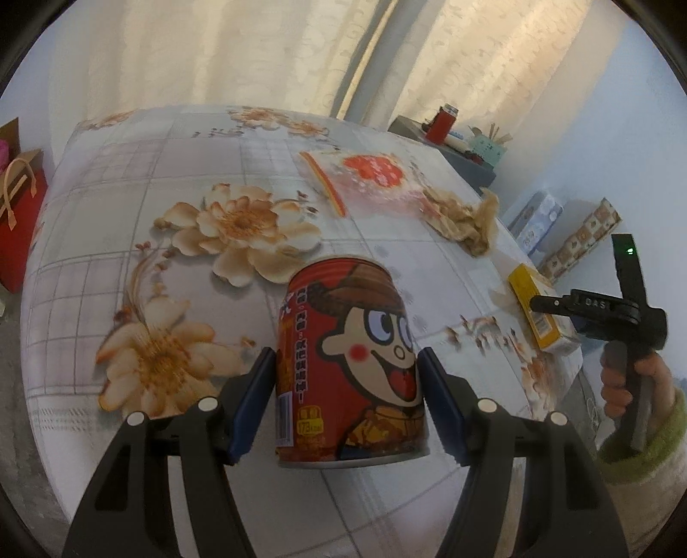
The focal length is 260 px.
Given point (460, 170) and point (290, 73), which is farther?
point (460, 170)

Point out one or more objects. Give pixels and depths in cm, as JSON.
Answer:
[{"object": "red drink can", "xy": [350, 365], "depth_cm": 8.8}]

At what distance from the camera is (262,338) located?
14.9 centimetres

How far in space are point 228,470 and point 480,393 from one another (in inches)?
7.22

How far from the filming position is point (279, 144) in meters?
0.299

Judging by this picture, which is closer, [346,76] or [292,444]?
[292,444]

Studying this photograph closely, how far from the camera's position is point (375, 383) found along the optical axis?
0.279 ft

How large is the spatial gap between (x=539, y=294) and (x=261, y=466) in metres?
0.324

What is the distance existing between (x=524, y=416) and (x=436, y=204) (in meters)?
0.251

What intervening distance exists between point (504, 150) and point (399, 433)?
1.424 m

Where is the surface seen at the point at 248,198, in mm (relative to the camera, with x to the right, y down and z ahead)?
(-85, -81, 217)

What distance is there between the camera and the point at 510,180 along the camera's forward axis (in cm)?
112.6

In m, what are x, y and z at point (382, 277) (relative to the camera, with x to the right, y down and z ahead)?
(0.018, -0.005, 0.115)

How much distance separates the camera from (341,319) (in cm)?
9.8

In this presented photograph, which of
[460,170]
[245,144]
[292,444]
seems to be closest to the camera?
[292,444]

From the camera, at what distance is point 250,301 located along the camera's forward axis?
6.30 inches

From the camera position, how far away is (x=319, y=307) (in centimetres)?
10.1

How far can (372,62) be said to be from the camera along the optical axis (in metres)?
0.705
